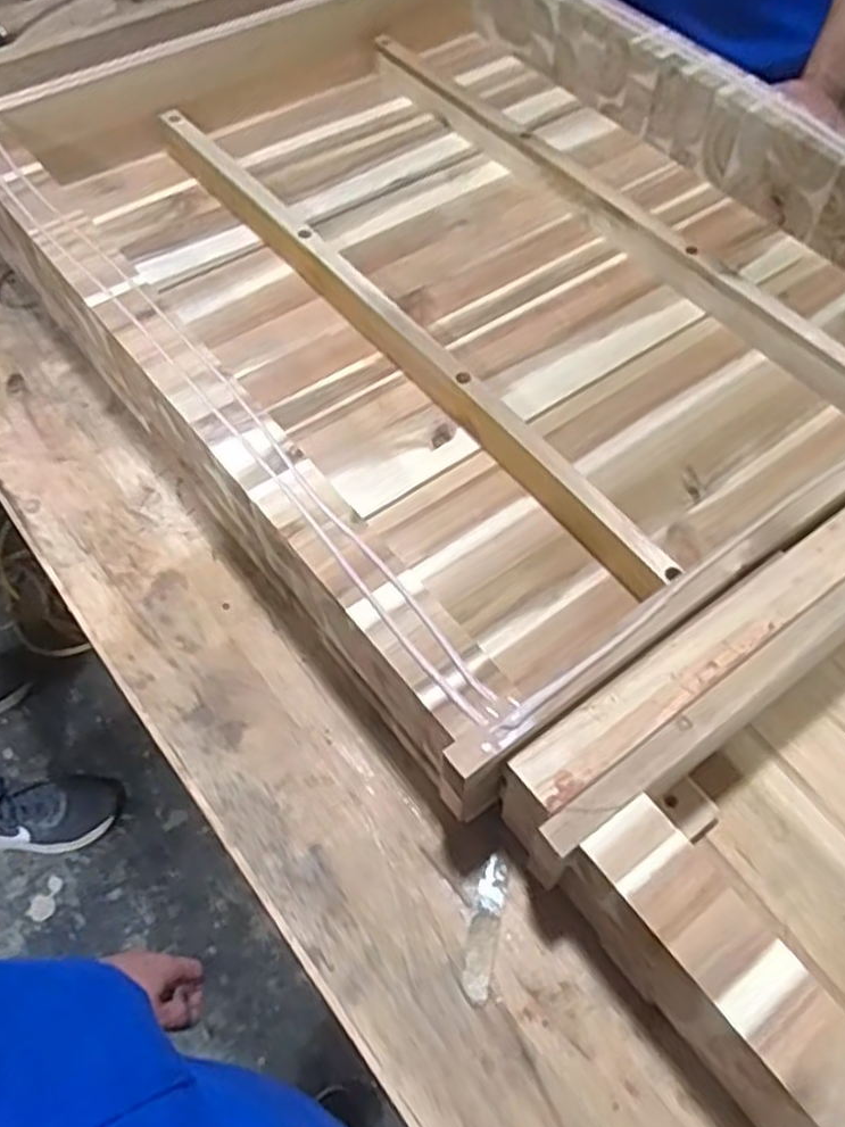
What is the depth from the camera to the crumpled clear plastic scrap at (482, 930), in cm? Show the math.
Edge pixels: (499, 854), (470, 1003)
Physical span parallel to the image plane ~ 9.9 cm
Span in pixels = sqrt((499 - 470)**2 + (1003 - 854)**2) = 152 px
Focal length ~ 820 px
Distance = focal length * physical span / span in pixels = 820 * 9.9 / 152 = 53.4 cm
